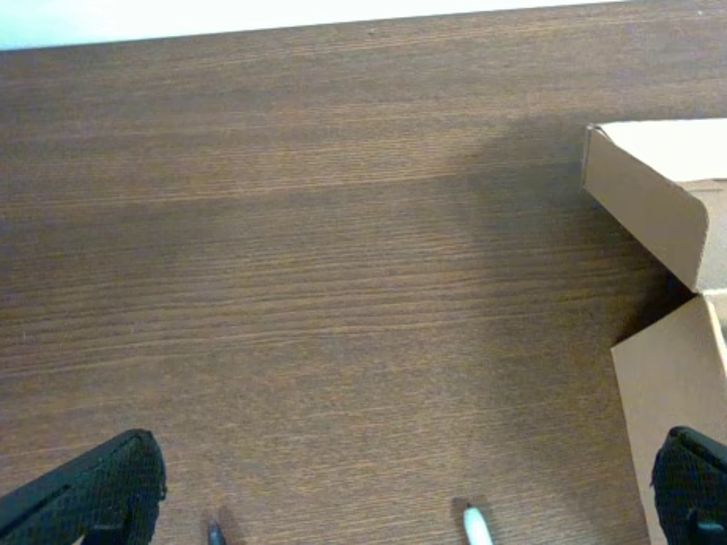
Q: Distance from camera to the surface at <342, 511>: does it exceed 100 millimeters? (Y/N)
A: Y
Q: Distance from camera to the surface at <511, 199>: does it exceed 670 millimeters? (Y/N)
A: N
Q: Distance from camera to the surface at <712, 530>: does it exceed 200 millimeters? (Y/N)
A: N
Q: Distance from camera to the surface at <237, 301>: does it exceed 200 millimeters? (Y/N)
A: Y
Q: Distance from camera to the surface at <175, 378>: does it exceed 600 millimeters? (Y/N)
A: N
